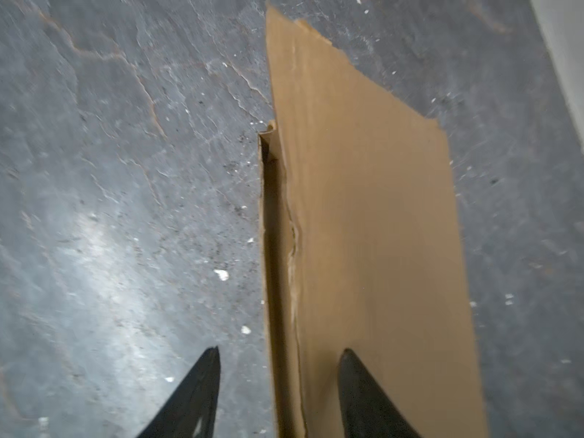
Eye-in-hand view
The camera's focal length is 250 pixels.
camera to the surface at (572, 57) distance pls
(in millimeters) I'd estimate 370 mm.
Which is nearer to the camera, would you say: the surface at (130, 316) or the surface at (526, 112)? Closer: the surface at (130, 316)
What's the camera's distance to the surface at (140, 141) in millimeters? Estimated at 214 mm.
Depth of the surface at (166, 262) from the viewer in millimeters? Its depth is about 210 mm.
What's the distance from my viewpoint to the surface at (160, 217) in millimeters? Close to 212 mm.
